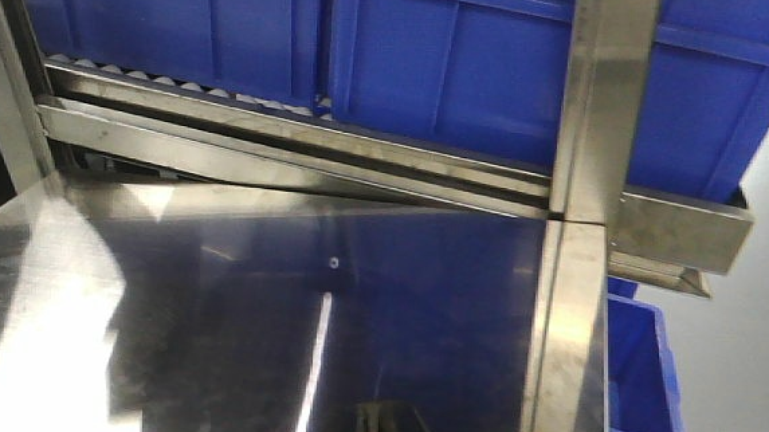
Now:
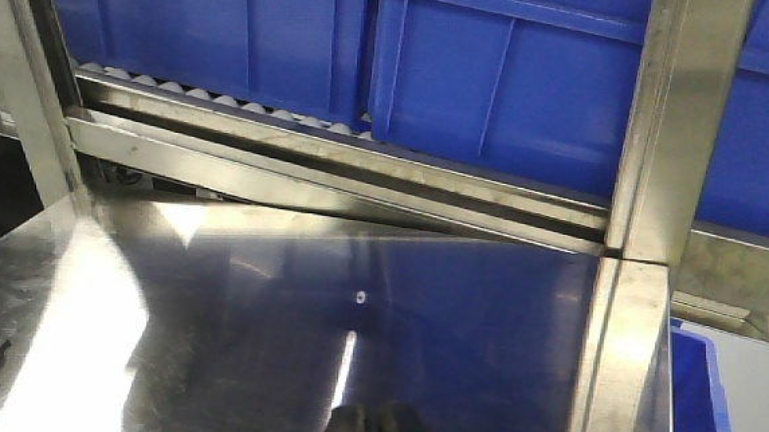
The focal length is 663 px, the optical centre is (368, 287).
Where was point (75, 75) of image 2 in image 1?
[45, 65]
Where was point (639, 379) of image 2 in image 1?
[582, 324]
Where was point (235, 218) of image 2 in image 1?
[206, 196]
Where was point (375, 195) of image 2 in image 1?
[337, 170]
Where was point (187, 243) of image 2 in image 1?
[159, 220]
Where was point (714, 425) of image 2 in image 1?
[664, 387]
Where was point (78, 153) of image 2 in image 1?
[50, 140]
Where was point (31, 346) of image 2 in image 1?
[16, 315]
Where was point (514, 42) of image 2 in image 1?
[459, 24]
